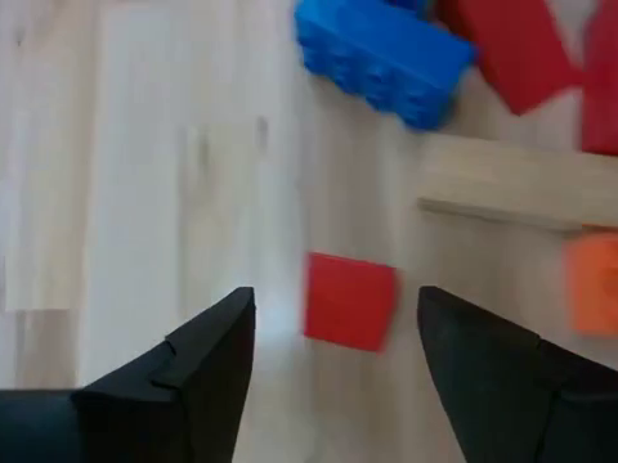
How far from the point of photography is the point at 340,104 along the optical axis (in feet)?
0.582

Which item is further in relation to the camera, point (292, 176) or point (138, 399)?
point (292, 176)

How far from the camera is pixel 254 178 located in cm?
17.5

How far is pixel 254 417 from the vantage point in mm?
155

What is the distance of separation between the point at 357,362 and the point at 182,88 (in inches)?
5.56

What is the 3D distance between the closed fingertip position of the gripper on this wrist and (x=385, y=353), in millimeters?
56

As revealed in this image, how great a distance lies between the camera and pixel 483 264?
0.157 metres

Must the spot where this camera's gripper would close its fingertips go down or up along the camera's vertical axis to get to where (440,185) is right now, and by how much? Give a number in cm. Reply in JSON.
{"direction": "up", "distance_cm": 3.6}

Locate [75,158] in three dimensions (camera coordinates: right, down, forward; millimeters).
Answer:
(-108, -34, 188)

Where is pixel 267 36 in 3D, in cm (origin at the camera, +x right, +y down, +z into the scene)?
(-1.9, -8.9, 18.9)

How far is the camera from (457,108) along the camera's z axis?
171 millimetres

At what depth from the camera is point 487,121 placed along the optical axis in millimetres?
168

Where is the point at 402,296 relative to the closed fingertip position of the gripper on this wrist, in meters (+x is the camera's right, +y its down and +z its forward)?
(0.028, 0.004, 0.048)

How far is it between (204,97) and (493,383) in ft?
0.537

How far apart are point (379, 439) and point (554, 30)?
167 millimetres

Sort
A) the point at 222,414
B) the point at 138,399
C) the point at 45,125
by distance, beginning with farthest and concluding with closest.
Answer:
the point at 45,125 > the point at 222,414 > the point at 138,399

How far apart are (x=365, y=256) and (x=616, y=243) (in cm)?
8.1

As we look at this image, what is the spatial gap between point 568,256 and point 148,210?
6.52 inches

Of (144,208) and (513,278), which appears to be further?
(144,208)

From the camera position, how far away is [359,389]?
6.02 inches

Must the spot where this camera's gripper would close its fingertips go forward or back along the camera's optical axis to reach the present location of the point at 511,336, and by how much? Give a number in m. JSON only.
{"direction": "back", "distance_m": 0.034}

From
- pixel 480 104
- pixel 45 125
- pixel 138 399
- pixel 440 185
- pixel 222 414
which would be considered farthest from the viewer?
pixel 45 125

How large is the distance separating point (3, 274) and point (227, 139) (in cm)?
11.7

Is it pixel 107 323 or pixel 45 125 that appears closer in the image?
pixel 107 323

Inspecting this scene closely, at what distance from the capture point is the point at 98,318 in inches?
6.73

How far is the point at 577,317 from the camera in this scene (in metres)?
0.145

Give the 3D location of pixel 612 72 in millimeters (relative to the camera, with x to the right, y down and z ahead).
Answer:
(101, -53, 141)
